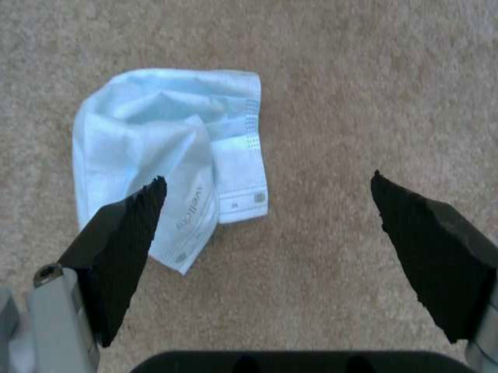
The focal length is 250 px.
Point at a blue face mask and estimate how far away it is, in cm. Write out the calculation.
Pixel: (182, 126)
Edge pixels: (74, 177), (262, 164)
Size in pixels = sqrt((262 - 74)**2 + (177 - 164)**2) = 188 px
Actual size ~ 11.1 cm
Depth = focal length * actual size / size in pixels = 250 * 11.1 / 188 = 14.8 cm
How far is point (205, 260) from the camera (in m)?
0.173
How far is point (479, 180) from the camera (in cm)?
21.2
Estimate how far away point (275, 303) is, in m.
0.179
